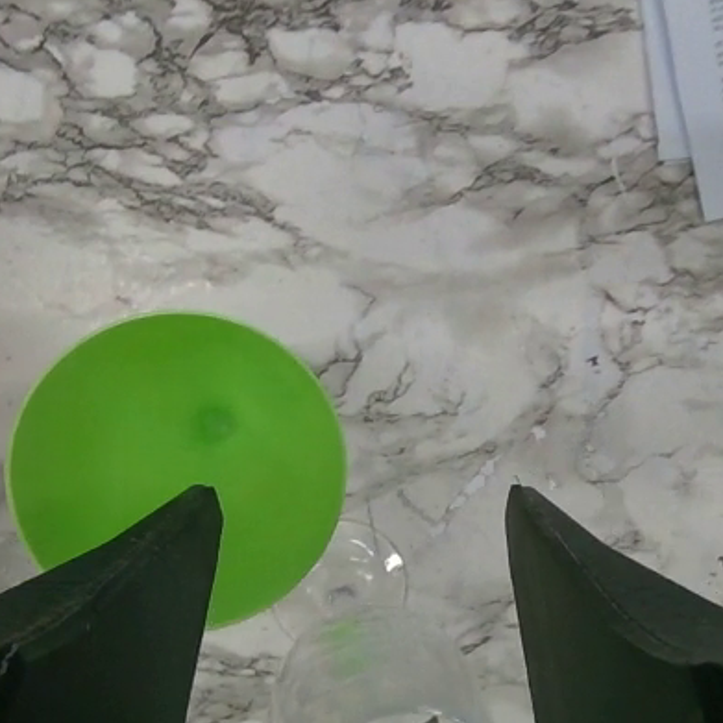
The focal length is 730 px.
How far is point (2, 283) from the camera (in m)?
0.322
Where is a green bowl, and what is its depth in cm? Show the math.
Pixel: (165, 402)
Opposite edges: (24, 405), (338, 514)
Span in the image = sqrt((338 - 24)^2 + (514 - 405)^2) = 332 px
True span ≈ 8.2 cm
Depth = focal length * true span / span in the image = 730 * 8.2 / 332 = 18.0 cm
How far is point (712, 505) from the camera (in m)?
0.392
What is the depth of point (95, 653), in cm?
8.7
